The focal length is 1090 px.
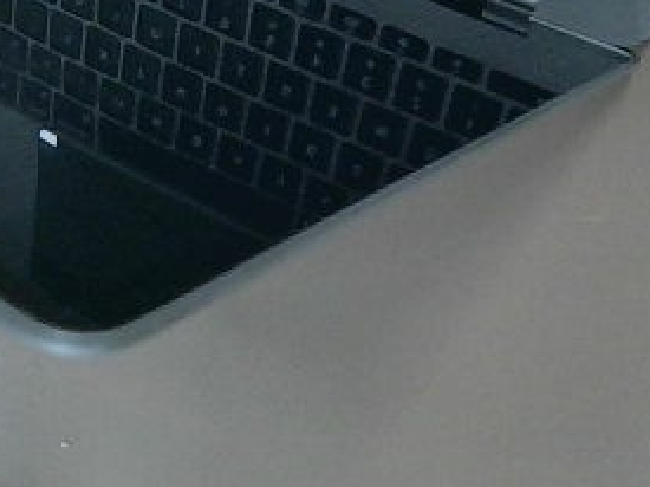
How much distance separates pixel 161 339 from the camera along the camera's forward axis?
42.0cm

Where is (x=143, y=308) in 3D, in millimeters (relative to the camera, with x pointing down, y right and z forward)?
(8, -23, 140)

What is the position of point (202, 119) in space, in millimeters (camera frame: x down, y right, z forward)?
(-22, -22, 197)

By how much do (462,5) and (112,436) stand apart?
239 millimetres

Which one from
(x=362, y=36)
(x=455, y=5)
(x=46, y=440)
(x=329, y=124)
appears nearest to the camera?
(x=329, y=124)

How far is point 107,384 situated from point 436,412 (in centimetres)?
14.7

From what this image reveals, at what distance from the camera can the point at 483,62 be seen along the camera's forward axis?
25.9 centimetres

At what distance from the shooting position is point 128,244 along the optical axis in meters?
0.154

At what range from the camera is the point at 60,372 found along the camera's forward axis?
45.4 centimetres

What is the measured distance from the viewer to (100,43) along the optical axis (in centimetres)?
21.8

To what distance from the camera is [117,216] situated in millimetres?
159

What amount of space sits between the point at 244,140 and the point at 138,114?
19mm

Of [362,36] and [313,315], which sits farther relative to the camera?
[313,315]

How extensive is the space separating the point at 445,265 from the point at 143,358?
0.462 ft

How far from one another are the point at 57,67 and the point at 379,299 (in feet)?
0.590

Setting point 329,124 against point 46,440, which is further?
point 46,440

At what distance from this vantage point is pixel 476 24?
287mm

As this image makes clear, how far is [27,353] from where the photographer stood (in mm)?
464

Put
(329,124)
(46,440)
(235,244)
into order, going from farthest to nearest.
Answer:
(46,440), (329,124), (235,244)

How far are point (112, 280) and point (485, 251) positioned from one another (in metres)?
0.207

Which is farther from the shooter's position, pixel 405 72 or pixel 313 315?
pixel 313 315

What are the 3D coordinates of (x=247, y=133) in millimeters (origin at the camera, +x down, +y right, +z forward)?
(-20, -14, 195)

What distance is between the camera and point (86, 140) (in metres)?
0.179
